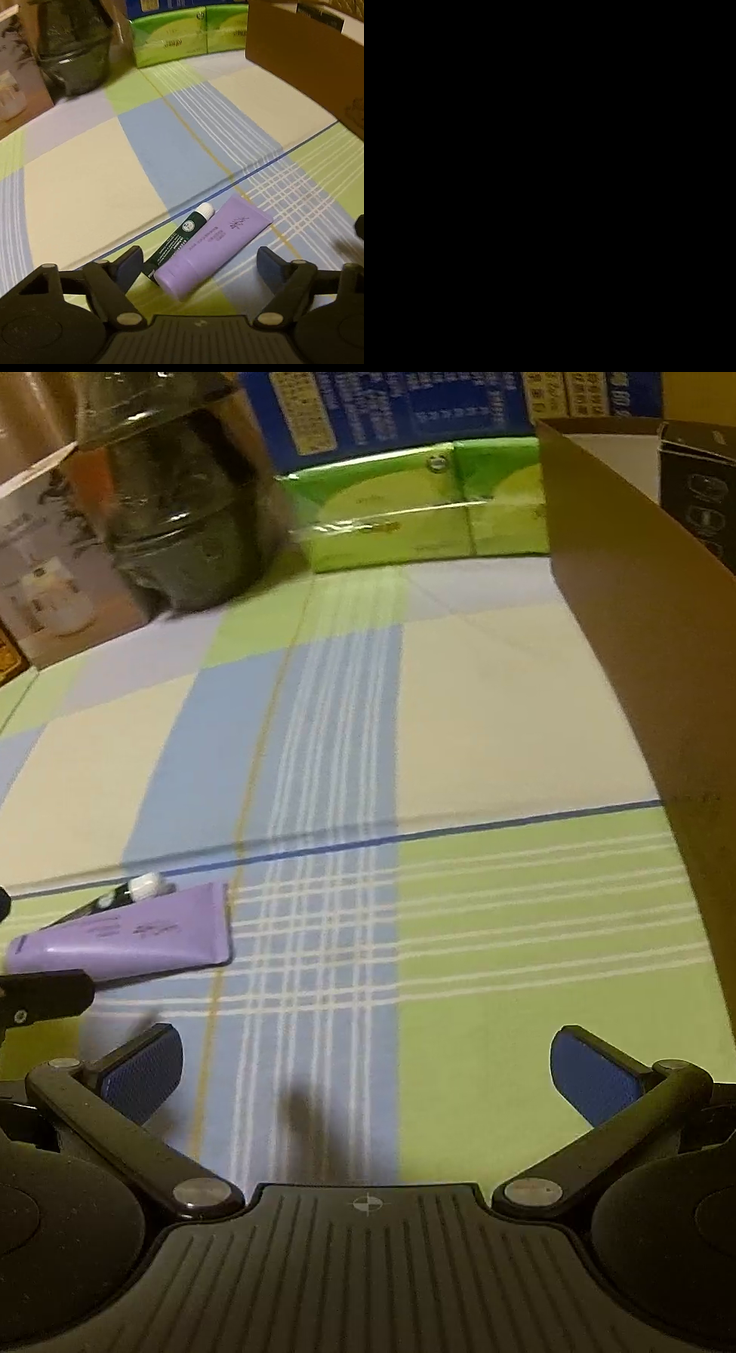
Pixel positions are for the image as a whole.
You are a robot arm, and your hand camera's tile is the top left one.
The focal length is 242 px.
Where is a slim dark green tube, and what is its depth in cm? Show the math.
Position in the image: (178, 239)
Edges: (147, 276), (208, 203)
Size in pixels = √((208 − 147)² + (276 − 203)²) = 95 px
Real size ≈ 7.9 cm
Depth = focal length × real size ÷ size in pixels = 242 × 7.9 ÷ 95 = 20.1 cm
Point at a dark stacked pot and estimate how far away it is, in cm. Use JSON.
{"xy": [76, 47], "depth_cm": 25.3}
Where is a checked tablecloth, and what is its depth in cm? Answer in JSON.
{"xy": [82, 180], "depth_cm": 23.1}
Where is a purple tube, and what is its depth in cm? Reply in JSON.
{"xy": [212, 248], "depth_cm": 17.2}
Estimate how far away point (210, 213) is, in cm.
20.2
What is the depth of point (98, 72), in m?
0.314
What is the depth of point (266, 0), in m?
0.296
